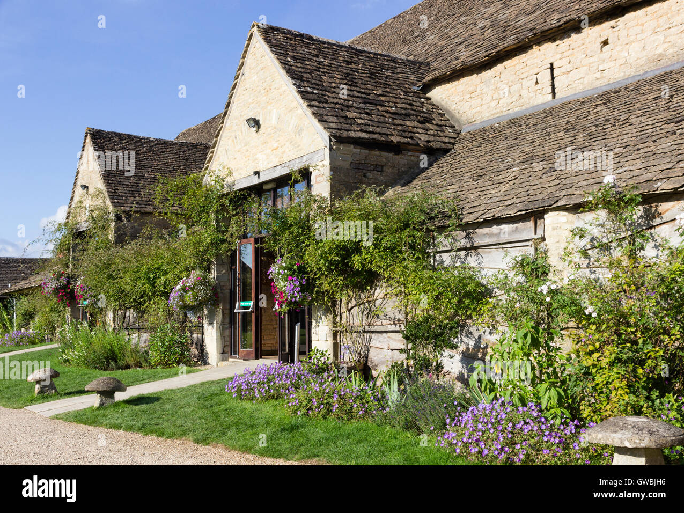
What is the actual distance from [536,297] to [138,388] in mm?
7129

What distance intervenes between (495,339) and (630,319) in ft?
5.30

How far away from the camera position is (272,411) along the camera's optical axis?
24.6 ft

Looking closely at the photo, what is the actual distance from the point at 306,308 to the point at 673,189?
6749 millimetres

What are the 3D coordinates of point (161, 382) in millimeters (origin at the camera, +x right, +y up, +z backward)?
(-3395, -2362, -10574)

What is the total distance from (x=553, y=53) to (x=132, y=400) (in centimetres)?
960

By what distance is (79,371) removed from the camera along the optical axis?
12.6 metres

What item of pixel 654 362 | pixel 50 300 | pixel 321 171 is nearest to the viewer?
pixel 654 362

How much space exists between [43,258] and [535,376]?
72.4 feet

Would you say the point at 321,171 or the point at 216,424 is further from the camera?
the point at 321,171

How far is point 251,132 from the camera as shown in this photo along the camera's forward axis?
12116 mm

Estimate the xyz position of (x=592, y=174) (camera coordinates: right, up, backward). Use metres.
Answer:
(3.11, 1.02, -6.98)

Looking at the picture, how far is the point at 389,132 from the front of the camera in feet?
34.5

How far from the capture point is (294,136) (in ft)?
35.2

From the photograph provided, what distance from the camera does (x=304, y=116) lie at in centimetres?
1039

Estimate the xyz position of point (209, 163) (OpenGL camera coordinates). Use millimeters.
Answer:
(-3187, 2240, -13542)

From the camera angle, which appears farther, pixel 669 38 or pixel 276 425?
pixel 669 38

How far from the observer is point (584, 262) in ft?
21.9

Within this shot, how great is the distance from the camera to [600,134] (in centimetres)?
798

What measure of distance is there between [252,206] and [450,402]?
6182 mm

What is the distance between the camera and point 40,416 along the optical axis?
334 inches

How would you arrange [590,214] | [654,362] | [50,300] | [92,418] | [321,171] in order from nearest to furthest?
[654,362] < [590,214] < [92,418] < [321,171] < [50,300]

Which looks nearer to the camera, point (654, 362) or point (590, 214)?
point (654, 362)
